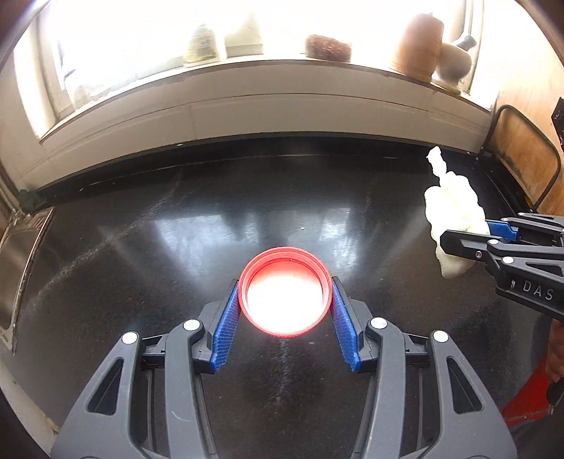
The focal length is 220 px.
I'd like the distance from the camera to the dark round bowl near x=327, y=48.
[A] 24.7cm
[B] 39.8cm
A
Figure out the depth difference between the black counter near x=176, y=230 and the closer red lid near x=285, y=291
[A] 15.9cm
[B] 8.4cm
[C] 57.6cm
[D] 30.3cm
A
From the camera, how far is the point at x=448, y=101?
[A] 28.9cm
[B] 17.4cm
A
